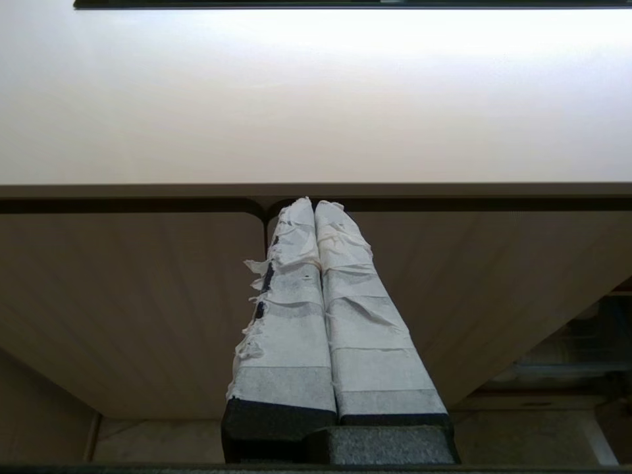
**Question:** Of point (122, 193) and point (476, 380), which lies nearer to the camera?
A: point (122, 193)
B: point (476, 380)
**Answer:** A

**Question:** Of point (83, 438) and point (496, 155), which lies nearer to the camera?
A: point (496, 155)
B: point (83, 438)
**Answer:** A

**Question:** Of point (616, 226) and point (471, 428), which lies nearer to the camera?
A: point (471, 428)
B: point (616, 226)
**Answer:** B

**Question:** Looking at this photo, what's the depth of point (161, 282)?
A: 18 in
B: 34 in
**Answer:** A

